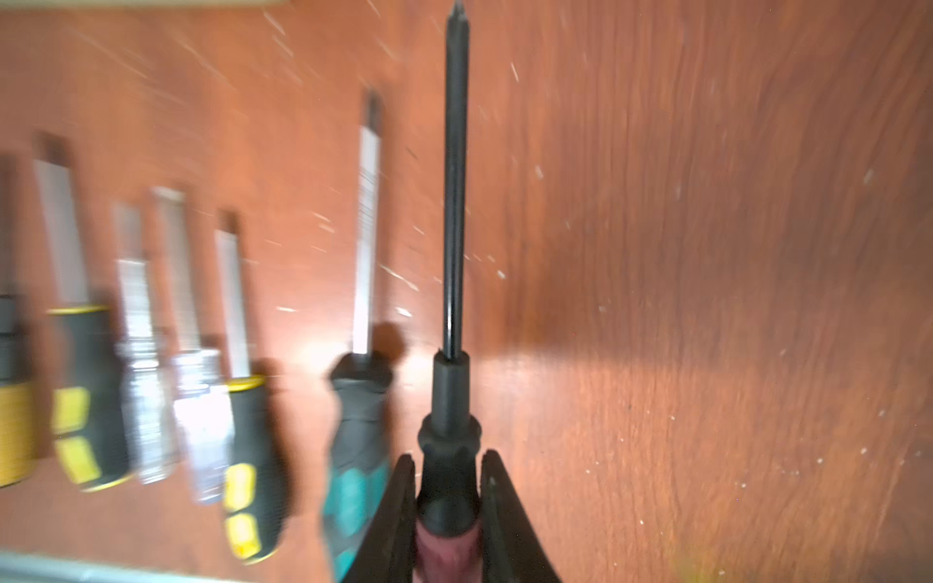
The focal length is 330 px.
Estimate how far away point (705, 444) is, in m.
0.14
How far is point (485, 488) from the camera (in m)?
0.06
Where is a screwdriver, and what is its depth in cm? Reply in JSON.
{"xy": [89, 428], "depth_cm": 15.2}
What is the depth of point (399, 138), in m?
0.13
